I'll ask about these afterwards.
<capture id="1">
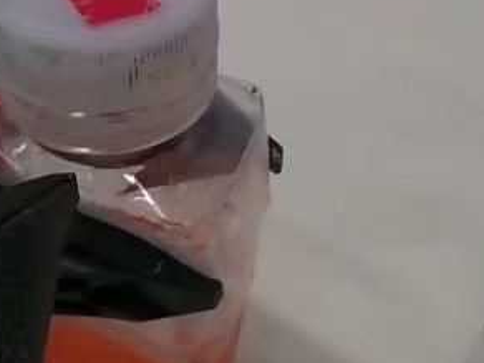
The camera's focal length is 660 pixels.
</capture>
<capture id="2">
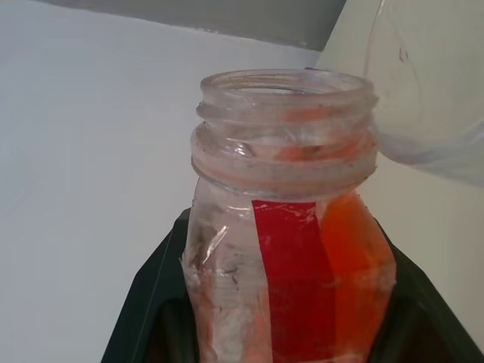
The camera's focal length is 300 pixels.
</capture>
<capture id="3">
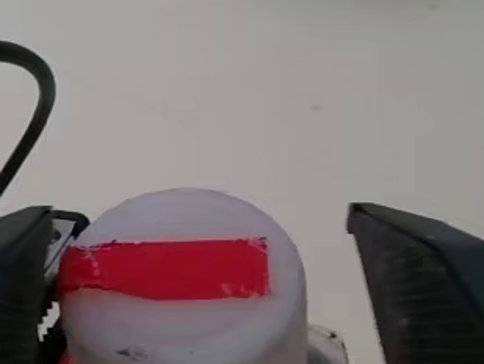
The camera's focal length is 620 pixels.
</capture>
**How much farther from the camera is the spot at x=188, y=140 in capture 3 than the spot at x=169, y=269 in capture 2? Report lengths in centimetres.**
36.8 centimetres

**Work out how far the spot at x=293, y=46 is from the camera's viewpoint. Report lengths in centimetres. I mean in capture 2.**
roughly 81.5 centimetres

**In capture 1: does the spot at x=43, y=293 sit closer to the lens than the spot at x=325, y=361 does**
yes

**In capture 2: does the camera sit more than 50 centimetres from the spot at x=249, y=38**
yes

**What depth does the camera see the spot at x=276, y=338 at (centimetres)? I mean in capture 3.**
roughly 9.0 centimetres

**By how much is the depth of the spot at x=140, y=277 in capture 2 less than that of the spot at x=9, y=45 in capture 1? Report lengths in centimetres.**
3.7 centimetres

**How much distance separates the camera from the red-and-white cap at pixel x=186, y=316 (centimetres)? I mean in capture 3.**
roughly 9.1 centimetres

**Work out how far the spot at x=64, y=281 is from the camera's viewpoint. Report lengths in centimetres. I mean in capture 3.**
roughly 9.8 centimetres

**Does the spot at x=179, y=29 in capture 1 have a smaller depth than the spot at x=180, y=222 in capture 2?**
no

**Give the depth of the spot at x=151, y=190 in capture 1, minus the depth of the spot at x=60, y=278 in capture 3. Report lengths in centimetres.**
2.1 centimetres

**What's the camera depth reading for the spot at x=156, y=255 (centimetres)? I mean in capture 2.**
roughly 7.0 centimetres

